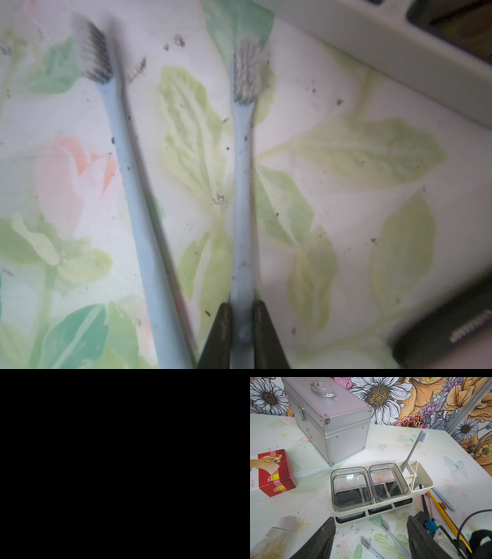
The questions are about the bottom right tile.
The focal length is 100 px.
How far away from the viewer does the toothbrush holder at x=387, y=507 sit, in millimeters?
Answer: Somewhere near 281 mm.
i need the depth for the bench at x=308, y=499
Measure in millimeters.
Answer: The camera is 272 mm from the bench at x=308, y=499.
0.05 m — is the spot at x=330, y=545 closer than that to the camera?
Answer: no
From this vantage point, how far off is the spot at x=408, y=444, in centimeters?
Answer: Depth: 50.9 cm.
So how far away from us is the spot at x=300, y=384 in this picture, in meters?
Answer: The depth is 0.293 m.
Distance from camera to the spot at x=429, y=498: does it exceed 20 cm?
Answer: yes
